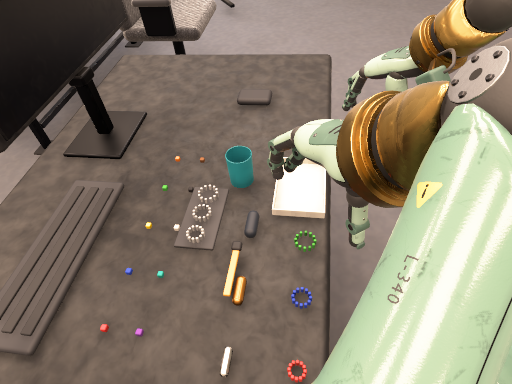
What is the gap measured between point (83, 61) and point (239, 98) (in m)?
0.447

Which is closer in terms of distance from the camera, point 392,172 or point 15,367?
point 392,172

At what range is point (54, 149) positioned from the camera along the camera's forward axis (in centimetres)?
105.3

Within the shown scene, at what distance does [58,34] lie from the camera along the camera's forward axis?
83.0 cm

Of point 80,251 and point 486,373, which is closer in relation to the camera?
point 486,373

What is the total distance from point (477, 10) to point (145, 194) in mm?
771

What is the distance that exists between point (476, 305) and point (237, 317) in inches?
23.63

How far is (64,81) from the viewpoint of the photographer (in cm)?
85.8

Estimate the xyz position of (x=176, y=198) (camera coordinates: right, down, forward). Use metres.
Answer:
(-0.198, 0.016, 0.881)

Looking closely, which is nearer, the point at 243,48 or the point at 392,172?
the point at 392,172

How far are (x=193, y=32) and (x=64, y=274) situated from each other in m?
1.697

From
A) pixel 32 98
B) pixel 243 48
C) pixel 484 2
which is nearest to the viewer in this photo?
pixel 484 2

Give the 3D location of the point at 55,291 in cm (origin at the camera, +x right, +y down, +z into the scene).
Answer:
(-39.9, 19.8, 70.4)

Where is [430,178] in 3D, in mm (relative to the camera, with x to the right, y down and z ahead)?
(62, -5, 126)

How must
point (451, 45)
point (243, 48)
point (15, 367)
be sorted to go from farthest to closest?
point (243, 48) > point (15, 367) > point (451, 45)

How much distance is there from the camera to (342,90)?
8.150 ft

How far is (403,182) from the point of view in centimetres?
17.3

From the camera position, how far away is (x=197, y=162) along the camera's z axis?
966 millimetres

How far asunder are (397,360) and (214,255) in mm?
670

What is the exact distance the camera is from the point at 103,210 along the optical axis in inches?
33.34

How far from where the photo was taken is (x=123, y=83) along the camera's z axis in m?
1.290

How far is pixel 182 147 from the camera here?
1015 millimetres

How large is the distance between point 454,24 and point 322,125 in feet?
0.689
